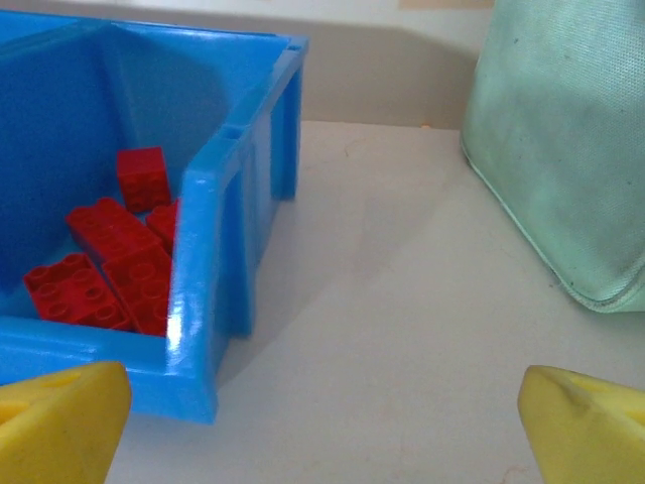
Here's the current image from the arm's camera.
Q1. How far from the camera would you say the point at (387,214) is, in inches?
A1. Roughly 12.2 in from the viewpoint.

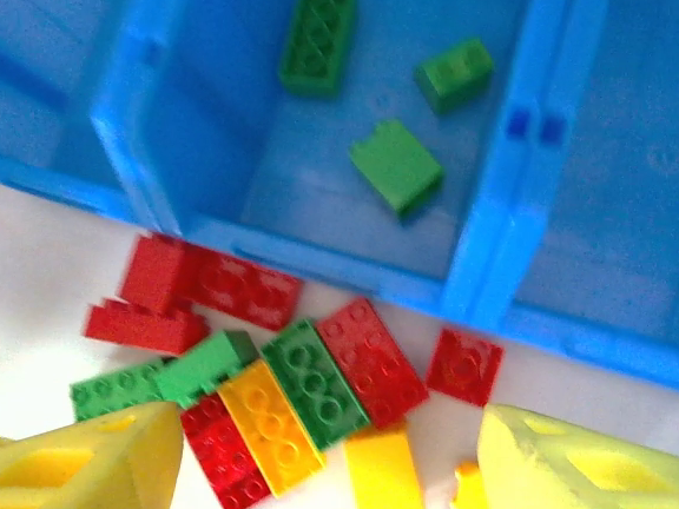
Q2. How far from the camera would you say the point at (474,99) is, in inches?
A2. Roughly 10.4 in from the viewpoint.

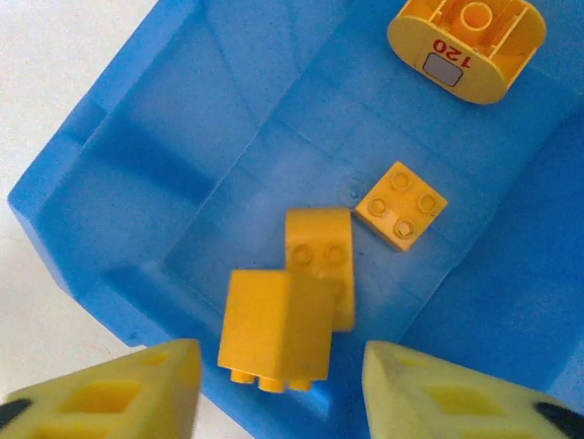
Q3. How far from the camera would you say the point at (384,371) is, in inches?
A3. Roughly 3.2 in from the viewpoint.

